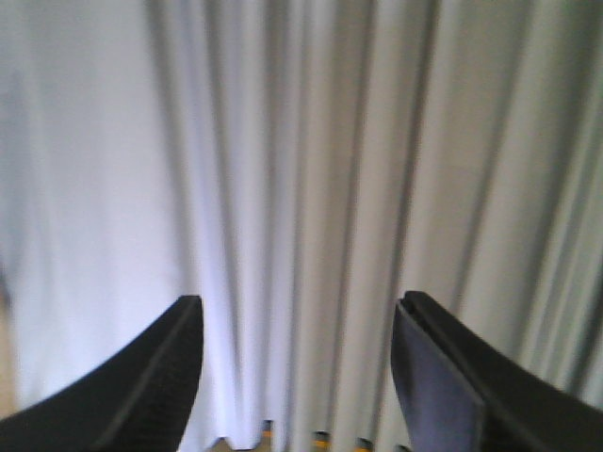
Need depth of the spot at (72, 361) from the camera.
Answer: 1.012 metres
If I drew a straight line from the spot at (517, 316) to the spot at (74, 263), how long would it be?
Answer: 0.933 metres
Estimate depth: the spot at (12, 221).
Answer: 1.021 metres
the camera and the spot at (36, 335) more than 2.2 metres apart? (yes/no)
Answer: no
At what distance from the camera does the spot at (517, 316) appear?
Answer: 1.006 metres
